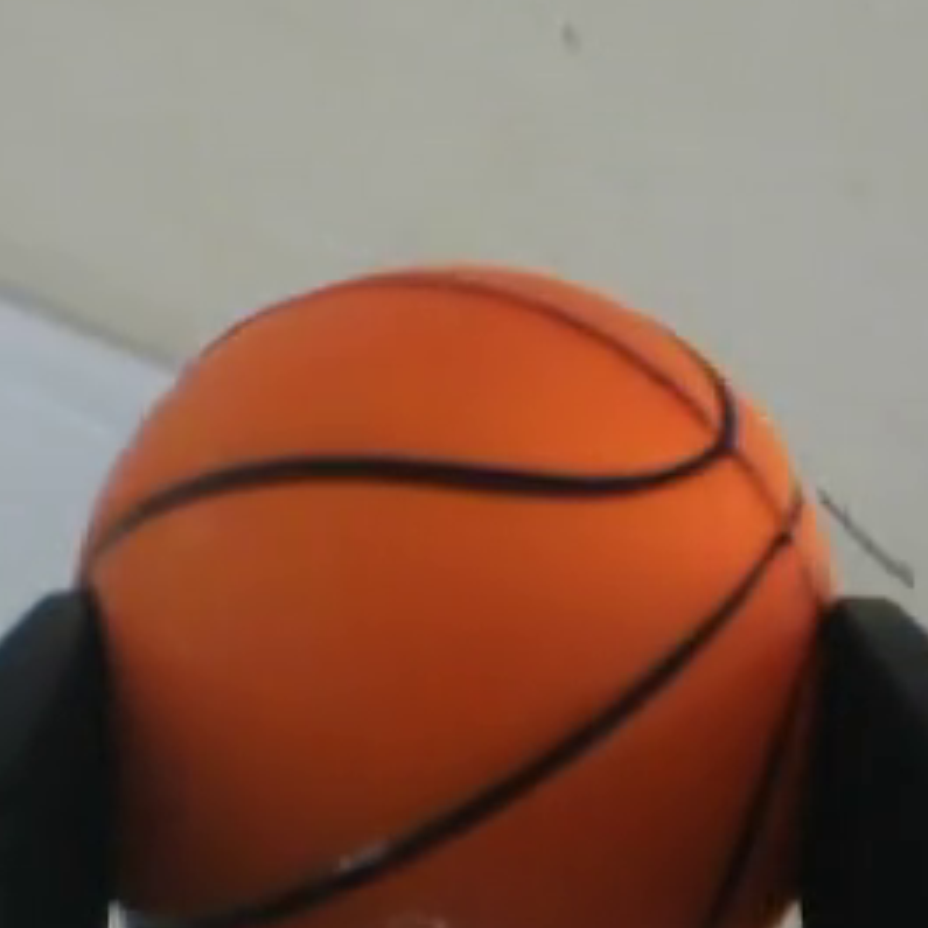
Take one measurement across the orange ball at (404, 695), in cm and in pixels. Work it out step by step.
Actual size ≈ 4.3 cm
Endpoints: (116, 728), (809, 651)
Size in pixels = √((809 - 116)² + (728 - 651)²) = 697 px
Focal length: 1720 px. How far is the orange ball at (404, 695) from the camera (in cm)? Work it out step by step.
Depth = focal length × actual size / size in pixels = 1720 × 4.3 / 697 = 10.6 cm
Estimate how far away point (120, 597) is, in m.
0.11
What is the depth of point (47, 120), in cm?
38.7
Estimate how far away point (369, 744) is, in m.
0.10
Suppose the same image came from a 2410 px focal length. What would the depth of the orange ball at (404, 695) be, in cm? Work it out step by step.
Depth = focal length × actual size / size in pixels = 2410 × 4.3 / 697 = 14.9 cm
